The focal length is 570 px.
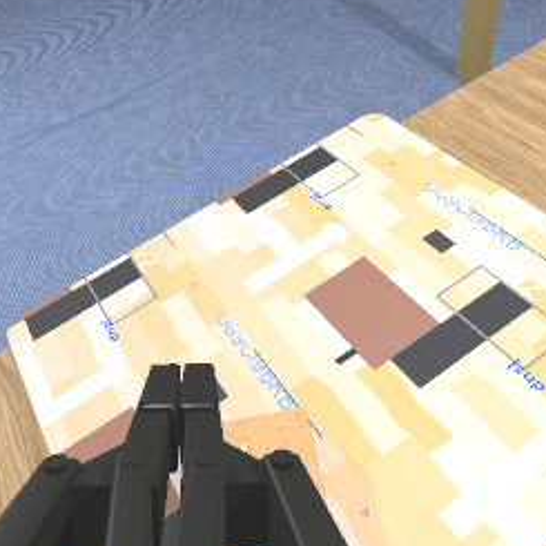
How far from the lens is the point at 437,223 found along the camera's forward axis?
43.9 centimetres

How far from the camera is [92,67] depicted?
2210 mm

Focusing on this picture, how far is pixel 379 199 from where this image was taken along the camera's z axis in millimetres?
462

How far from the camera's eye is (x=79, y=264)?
154.9 centimetres

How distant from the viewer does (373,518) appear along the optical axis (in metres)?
0.322
